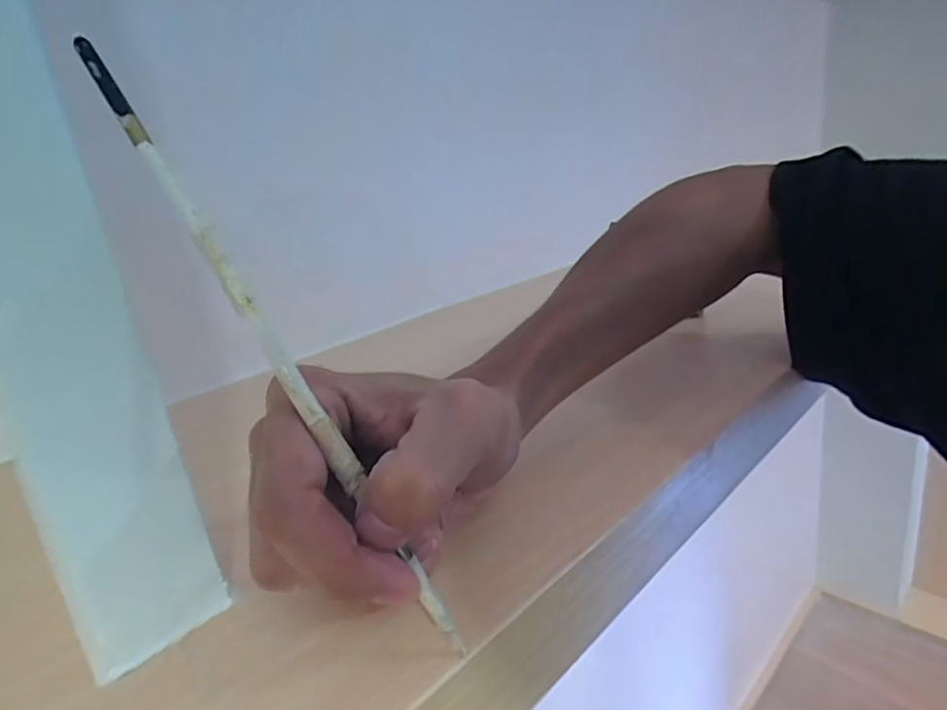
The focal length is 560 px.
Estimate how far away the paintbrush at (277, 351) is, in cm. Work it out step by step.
Edges: (82, 35), (460, 651)
True size across the view ≈ 20.6 cm
Apparent size = sqrt((460 - 82)^2 + (651 - 35)^2) = 723 px
Depth = focal length * true size / apparent size = 560 * 20.6 / 723 = 16.0 cm
